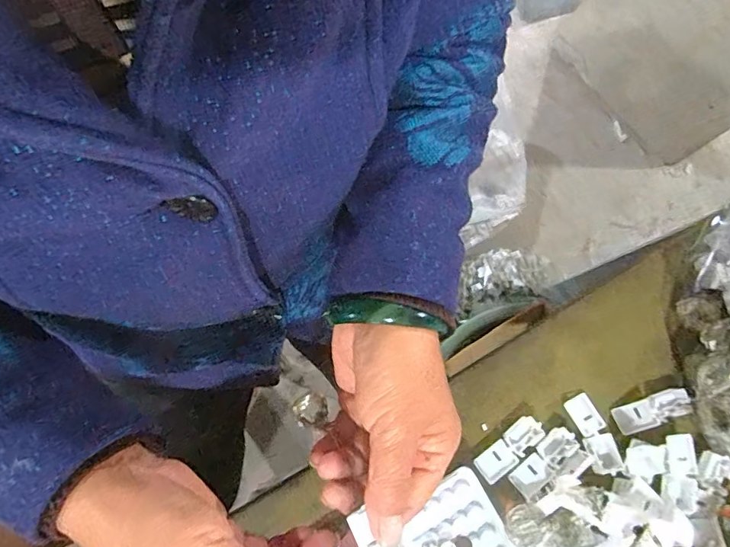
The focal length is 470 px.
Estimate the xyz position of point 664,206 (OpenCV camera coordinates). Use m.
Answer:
(0.754, -0.169, 1.221)

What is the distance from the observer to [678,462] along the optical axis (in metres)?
0.34

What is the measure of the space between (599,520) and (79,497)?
0.31m

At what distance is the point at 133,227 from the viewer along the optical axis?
0.697 ft

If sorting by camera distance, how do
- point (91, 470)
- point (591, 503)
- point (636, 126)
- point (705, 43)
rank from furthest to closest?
point (636, 126) → point (705, 43) → point (591, 503) → point (91, 470)

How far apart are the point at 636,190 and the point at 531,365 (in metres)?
1.04

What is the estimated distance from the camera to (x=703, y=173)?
118.9 cm

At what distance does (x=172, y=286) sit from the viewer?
0.799 ft

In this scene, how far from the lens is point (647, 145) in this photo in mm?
1162

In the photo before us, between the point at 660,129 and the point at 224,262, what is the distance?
1.21 meters

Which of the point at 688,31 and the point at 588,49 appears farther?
the point at 588,49

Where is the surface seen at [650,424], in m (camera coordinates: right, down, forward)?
(0.206, 0.110, 0.350)

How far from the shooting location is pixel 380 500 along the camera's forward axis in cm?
23.1

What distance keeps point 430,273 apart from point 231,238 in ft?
0.34

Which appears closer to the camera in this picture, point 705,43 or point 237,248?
point 237,248

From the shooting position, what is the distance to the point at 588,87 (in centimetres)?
123.6

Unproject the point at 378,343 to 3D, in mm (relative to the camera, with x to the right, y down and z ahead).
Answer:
(6, 36, 237)

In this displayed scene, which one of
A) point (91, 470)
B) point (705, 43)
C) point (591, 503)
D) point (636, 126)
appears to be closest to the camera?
point (91, 470)

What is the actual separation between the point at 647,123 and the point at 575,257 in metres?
0.35

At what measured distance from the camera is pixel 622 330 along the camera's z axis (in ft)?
1.23

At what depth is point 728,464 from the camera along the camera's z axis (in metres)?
0.34

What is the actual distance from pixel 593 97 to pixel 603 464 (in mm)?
1146

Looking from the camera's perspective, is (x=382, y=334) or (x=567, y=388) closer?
(x=382, y=334)
